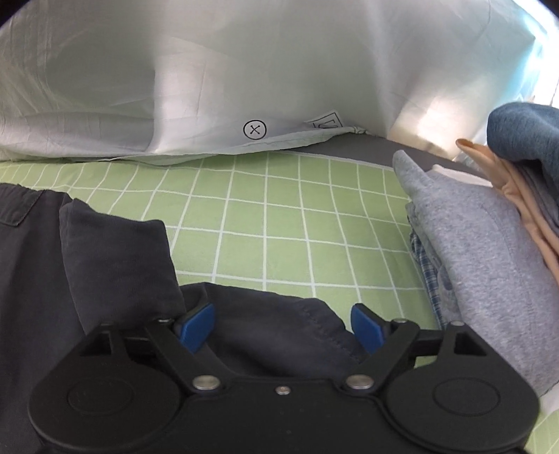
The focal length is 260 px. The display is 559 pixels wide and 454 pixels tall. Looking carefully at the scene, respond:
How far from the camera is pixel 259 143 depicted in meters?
0.300

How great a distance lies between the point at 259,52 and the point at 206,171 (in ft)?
0.482

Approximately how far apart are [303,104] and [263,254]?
0.192m

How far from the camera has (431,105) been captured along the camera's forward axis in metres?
0.287

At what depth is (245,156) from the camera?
317mm

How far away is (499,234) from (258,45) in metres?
0.268

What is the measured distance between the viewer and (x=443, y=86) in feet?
0.842

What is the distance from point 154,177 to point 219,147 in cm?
8.5

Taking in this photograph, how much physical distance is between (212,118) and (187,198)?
0.108 metres

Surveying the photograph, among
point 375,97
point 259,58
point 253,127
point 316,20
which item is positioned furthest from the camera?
point 253,127

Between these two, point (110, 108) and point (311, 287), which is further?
point (110, 108)

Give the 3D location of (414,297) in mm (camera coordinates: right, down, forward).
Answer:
(127, 65, 216)

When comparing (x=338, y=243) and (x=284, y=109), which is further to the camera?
(x=284, y=109)

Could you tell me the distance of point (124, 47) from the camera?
18.0cm

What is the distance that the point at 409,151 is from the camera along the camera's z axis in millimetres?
346

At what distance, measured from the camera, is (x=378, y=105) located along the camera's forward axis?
11.33 inches

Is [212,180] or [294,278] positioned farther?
[212,180]

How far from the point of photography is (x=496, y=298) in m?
0.119

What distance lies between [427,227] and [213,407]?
177mm

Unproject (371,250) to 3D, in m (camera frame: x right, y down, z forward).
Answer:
(0.093, 0.023, 0.253)

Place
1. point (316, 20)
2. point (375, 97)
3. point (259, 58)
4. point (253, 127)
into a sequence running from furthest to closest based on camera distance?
1. point (253, 127)
2. point (375, 97)
3. point (259, 58)
4. point (316, 20)

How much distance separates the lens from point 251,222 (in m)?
0.249

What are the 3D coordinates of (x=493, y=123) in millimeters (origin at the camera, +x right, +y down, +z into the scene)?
(194, -99, 164)
